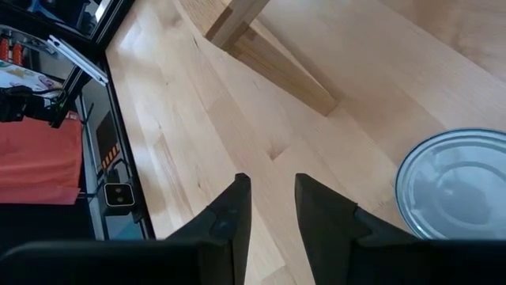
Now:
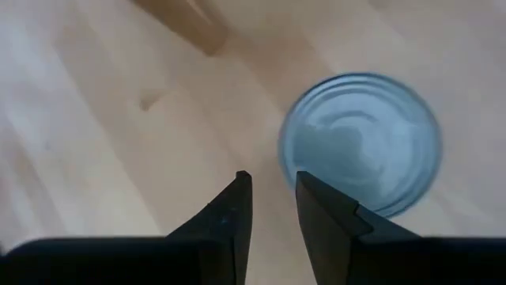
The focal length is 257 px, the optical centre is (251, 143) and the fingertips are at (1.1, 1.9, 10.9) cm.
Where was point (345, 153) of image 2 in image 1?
[466, 200]
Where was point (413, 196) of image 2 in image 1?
out of view
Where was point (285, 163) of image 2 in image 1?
[402, 206]
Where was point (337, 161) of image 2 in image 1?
[455, 206]
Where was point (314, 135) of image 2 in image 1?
[429, 183]
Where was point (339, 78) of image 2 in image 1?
[450, 133]
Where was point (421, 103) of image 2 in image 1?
out of view
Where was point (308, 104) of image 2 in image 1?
[420, 155]
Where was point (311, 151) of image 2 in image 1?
[428, 197]
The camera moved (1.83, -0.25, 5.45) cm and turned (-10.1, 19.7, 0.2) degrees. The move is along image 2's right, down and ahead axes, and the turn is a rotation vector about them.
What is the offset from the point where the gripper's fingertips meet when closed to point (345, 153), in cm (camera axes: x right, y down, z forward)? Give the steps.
Match in image 1: (466, 200)
Lens distortion: small
Corrected for the turn = (466, 200) rotated by (10.1, -19.7, -0.2) degrees = (343, 147)
Shift in y = 147 - 153 = -6 px, too small to triangulate
Depth ≈ 15.1 cm
Right of the camera = (x - centre x) * depth / focal length = (345 - 251) * 15.1 / 257 = 5.5 cm
Down from the camera = (y - centre y) * depth / focal length = (153 - 143) * 15.1 / 257 = 0.6 cm
Offset = (right, down, depth) - fingertips = (5.5, 0.6, 15.1) - (1.1, 1.9, 10.9) = (4.4, -1.3, 4.2) cm
Is that point where the fingertips would close? no
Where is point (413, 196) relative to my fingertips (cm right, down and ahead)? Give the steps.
Match in image 1: out of view, so can't triangulate
Depth ≈ 14.0 cm
Right of the camera ≈ 9.0 cm
Down from the camera ≈ 2.9 cm
Offset = (right, down, depth) - fingertips = (9.0, 2.9, 14.0) - (1.1, 1.9, 10.9) = (7.9, 1.0, 3.1) cm
Is that point where the fingertips would close? no
